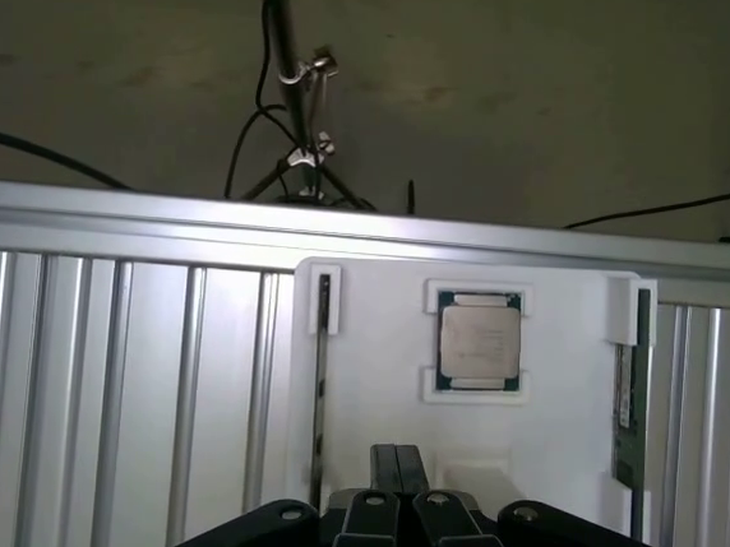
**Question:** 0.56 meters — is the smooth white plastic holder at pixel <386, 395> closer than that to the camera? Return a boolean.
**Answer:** true

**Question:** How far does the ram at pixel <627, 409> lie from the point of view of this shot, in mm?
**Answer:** 267 millimeters

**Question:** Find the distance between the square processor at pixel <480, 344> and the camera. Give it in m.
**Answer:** 0.263 meters

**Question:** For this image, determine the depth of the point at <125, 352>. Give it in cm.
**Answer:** 27.1 centimeters

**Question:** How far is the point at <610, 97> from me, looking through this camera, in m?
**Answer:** 1.208 meters

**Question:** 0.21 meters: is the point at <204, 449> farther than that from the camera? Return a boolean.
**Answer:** true

